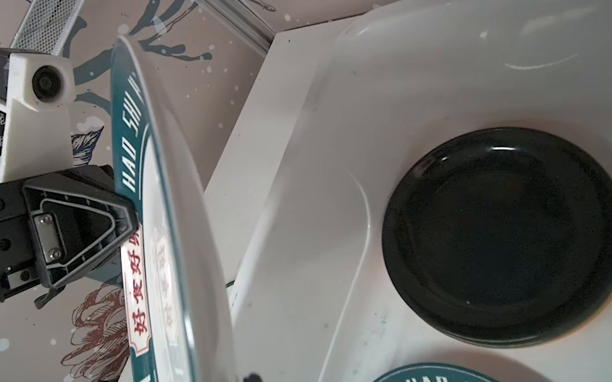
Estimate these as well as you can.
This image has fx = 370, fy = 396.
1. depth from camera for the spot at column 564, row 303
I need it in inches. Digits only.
10.1
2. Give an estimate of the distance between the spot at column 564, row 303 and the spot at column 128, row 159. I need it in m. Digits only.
0.263
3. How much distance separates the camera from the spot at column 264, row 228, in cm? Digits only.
28.1
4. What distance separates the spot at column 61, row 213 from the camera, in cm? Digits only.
20.3
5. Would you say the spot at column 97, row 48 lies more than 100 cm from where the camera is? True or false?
false
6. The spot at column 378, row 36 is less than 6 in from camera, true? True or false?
false
